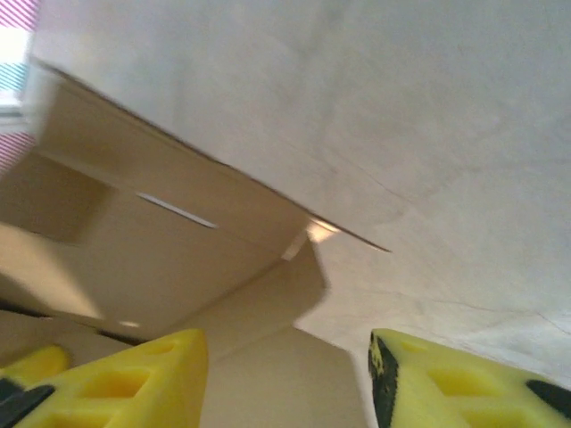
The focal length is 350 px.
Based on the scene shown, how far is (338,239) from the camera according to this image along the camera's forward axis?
260mm

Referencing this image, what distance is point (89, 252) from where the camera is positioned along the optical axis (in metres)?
0.205

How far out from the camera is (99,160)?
0.147 m

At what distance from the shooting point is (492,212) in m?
0.186

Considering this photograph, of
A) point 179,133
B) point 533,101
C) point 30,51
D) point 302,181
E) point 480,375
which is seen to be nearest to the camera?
point 480,375

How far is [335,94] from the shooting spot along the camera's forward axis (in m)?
0.229

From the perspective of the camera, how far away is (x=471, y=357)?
0.073 metres

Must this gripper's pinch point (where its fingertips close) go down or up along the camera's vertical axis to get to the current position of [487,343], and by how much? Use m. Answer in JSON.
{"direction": "down", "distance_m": 0.042}

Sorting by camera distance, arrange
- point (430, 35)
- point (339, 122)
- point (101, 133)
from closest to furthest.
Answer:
point (101, 133)
point (430, 35)
point (339, 122)

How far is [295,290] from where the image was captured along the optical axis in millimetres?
192

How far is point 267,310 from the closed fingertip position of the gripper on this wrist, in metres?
0.119

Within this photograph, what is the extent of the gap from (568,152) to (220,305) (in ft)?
0.710

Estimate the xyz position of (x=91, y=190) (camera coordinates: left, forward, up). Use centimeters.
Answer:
(8.8, 16.2, 1.2)

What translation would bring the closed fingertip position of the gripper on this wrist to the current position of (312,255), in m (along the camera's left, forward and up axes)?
(-0.015, 0.092, 0.014)

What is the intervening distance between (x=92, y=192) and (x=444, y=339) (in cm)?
22.3

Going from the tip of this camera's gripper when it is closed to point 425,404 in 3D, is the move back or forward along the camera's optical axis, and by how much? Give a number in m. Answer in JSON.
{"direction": "back", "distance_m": 0.034}

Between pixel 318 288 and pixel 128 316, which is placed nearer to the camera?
pixel 318 288

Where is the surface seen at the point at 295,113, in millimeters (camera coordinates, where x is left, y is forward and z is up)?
(-10, 254, 74)

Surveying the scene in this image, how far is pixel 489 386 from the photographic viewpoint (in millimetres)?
65

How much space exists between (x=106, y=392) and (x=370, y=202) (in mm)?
194

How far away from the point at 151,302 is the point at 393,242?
17.7 centimetres

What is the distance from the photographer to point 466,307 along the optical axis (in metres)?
0.210

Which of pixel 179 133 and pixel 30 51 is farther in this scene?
pixel 30 51

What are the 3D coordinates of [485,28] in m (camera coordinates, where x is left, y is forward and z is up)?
(-0.098, 0.167, 0.089)

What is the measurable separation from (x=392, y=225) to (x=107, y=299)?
206 millimetres

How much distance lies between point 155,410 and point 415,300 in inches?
8.05
